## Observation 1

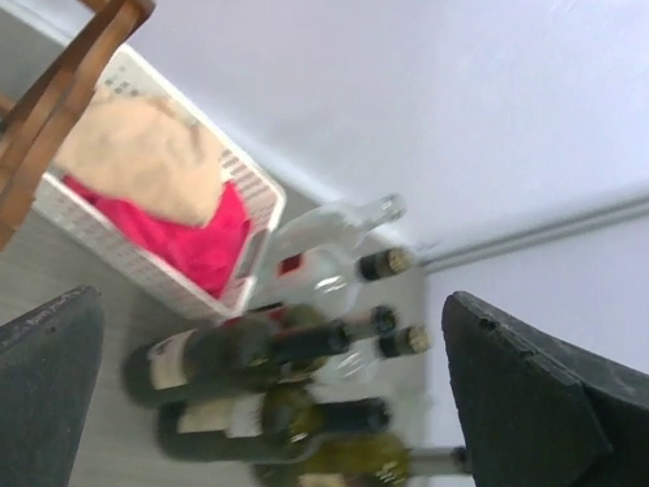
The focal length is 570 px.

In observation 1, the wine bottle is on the left.
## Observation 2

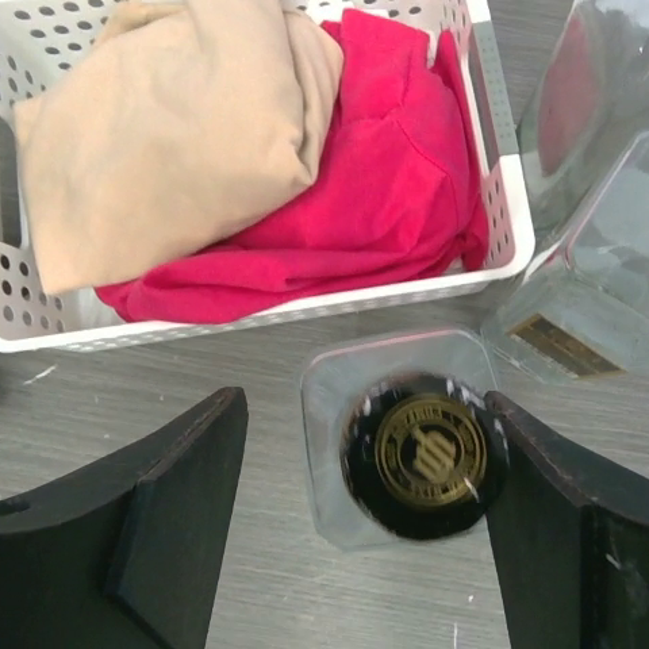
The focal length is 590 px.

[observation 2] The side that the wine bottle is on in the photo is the right.
